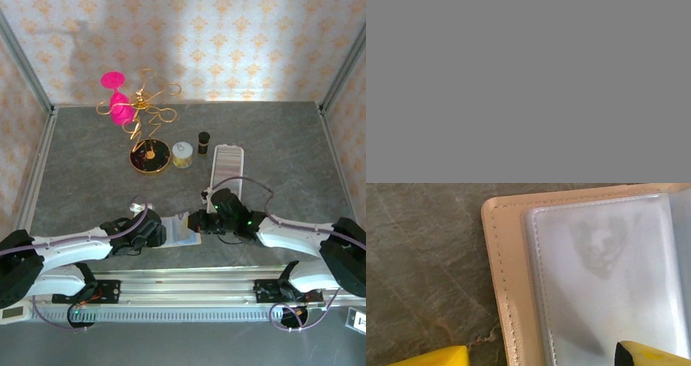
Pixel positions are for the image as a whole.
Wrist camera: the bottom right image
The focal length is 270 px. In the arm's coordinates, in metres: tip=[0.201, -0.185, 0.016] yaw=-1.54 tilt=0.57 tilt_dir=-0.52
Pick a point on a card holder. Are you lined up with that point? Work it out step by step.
Card holder: pixel (597, 297)
Going straight down, the gripper lands at: (542, 356)
Error right in the image ≈ 0.020 m
Error up in the image ≈ 0.019 m
Image right, in the arm's axes = (cos(yaw), sin(yaw)) = (cos(-1.54), sin(-1.54)) = (0.031, -1.000)
Image up, in the arm's axes = (-sin(yaw), cos(yaw)) = (1.000, 0.031)
Move = error right × image right + error up × image up = 0.020 × (0.031, -1.000) + 0.019 × (1.000, 0.031) = (0.020, -0.019) m
Target = tip + move = (0.201, -0.185) + (0.020, -0.019) = (0.221, -0.204) m
Length of the move = √(0.020² + (-0.019)²) = 0.028 m
Lined up (within 0.02 m)? 0.028 ≥ 0.02, so no
